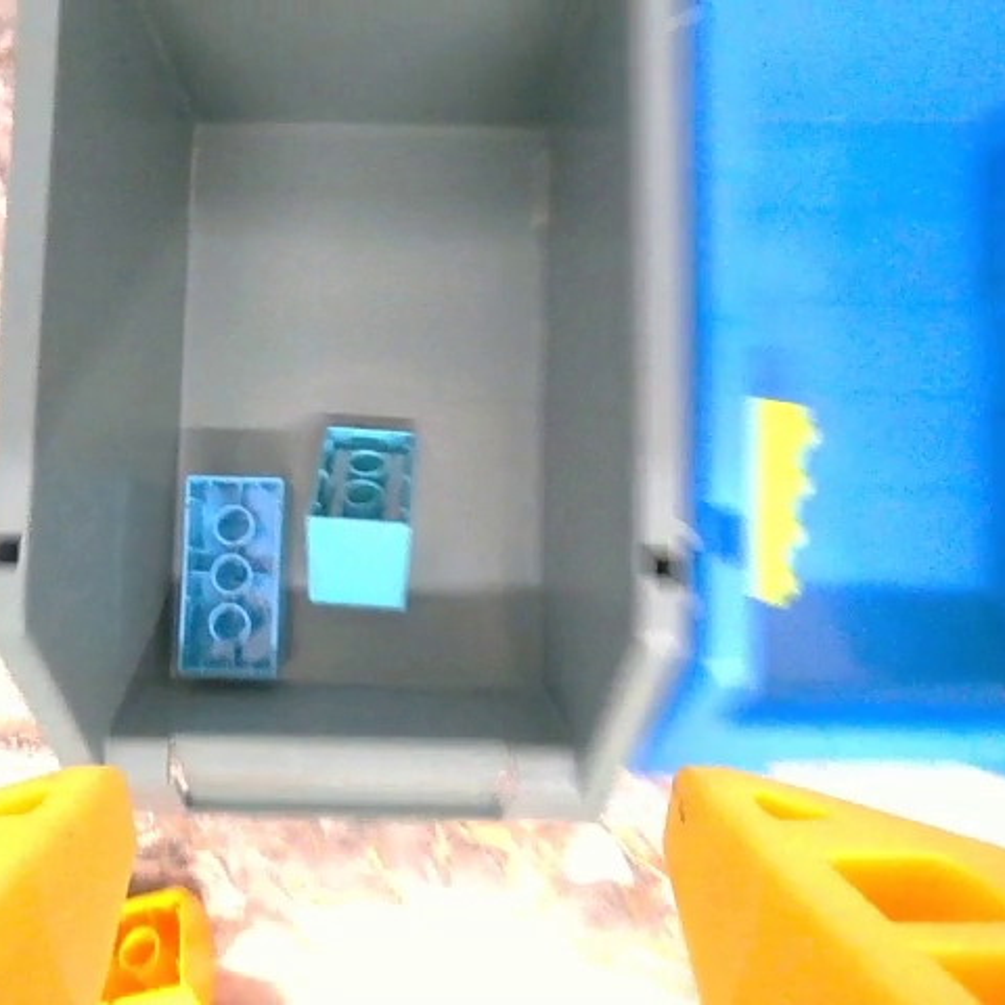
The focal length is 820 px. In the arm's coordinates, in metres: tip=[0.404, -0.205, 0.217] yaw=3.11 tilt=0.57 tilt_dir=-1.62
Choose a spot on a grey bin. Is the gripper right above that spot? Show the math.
Grey bin: pixel (84, 419)
Spot straight below the gripper: (394, 674)
Error right in the image ≈ -0.077 m
Error up in the image ≈ 0.070 m
Image right, in the arm's axes = (cos(yaw), sin(yaw)) = (cos(3.11), sin(3.11)) = (-1.000, 0.032)
Image up, in the arm's axes = (-sin(yaw), cos(yaw)) = (-0.032, -1.000)
Move = error right × image right + error up × image up = -0.077 × (-1.000, 0.032) + 0.070 × (-0.032, -1.000) = (0.075, -0.072) m
New position = tip + move = (0.404, -0.205) + (0.075, -0.072) = (0.479, -0.277) m
Distance to move = √(0.075² + (-0.072)²) = 0.104 m
Lined up (within 0.02 m)? 0.104 ≥ 0.02, so no
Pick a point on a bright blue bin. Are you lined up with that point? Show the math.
Bright blue bin: pixel (880, 315)
Spot straight below the gripper: (394, 674)
Error right in the image ≈ 0.174 m
Error up in the image ≈ 0.126 m
Image right, in the arm's axes = (cos(yaw), sin(yaw)) = (cos(3.11), sin(3.11)) = (-1.000, 0.032)
Image up, in the arm's axes = (-sin(yaw), cos(yaw)) = (-0.032, -1.000)
Move = error right × image right + error up × image up = 0.174 × (-1.000, 0.032) + 0.126 × (-0.032, -1.000) = (-0.178, -0.120) m
New position = tip + move = (0.404, -0.205) + (-0.178, -0.120) = (0.226, -0.325) m
Distance to move = √((-0.178)² + (-0.120)²) = 0.215 m
Lined up (within 0.02 m)? 0.215 ≥ 0.02, so no
